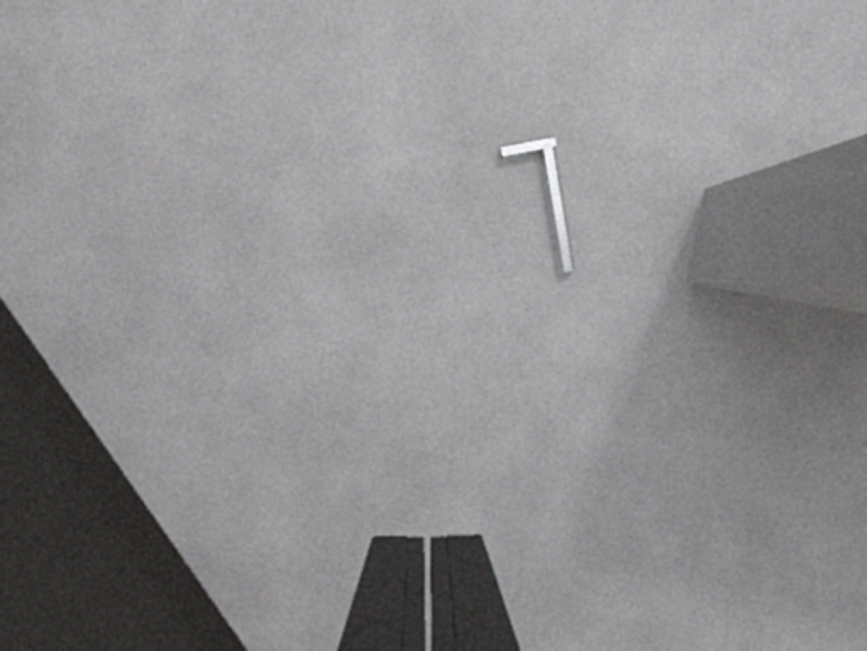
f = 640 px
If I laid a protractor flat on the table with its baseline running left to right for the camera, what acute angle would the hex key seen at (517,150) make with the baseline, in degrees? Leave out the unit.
80
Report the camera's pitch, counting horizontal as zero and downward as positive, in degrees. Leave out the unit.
85
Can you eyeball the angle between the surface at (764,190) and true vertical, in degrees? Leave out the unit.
0
